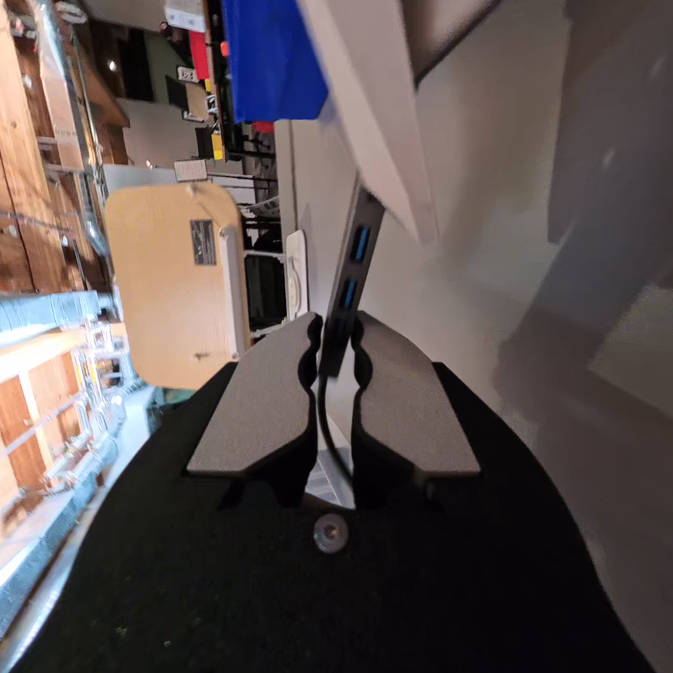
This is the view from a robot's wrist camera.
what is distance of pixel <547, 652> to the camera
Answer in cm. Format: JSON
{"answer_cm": 3.8}
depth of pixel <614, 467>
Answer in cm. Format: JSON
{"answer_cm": 10.7}
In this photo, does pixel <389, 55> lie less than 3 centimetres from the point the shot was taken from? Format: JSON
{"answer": false}
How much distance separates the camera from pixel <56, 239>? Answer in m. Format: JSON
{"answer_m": 4.072}
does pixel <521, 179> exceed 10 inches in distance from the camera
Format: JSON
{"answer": false}
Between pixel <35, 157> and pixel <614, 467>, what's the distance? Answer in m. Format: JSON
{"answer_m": 6.093}
